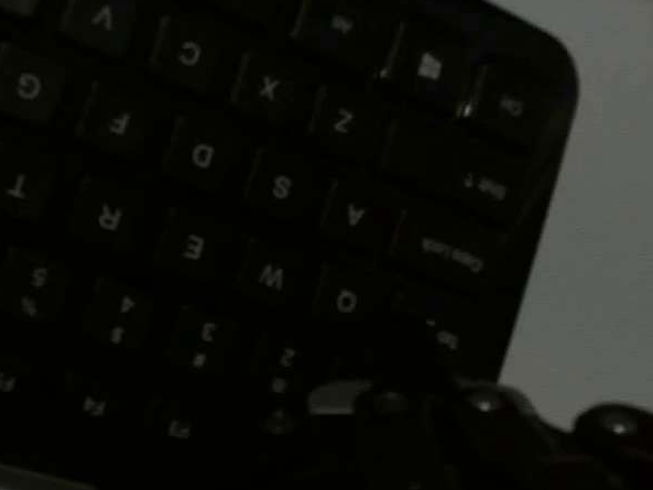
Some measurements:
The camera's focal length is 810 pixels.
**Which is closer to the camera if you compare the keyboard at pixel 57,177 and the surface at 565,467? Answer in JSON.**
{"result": "surface at 565,467"}

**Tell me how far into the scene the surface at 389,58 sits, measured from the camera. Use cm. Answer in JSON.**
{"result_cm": 19.1}

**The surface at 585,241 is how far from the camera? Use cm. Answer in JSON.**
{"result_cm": 23.4}

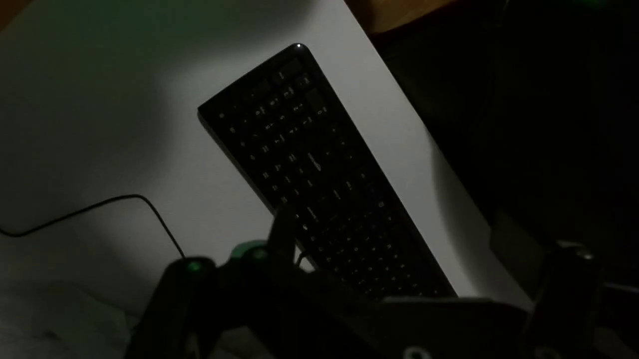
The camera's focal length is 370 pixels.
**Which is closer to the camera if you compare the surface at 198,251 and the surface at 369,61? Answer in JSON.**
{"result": "surface at 369,61"}

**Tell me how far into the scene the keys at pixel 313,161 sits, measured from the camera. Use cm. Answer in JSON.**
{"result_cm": 43.2}

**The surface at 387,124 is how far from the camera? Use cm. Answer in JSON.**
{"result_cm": 43.9}

